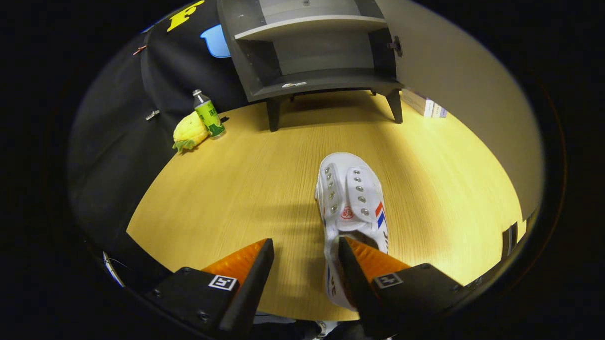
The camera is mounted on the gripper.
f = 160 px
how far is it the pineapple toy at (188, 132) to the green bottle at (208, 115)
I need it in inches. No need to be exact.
4 in

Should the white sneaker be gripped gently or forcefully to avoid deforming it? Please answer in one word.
Gently

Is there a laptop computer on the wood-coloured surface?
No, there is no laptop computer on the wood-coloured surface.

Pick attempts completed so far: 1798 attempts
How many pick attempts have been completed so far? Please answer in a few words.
1798 attempts

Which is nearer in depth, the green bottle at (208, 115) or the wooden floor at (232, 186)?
the wooden floor

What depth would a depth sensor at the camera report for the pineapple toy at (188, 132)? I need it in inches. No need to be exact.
18 in

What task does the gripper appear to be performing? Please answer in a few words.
Handling a white shoe

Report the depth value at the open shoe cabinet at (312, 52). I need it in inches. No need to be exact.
17 in

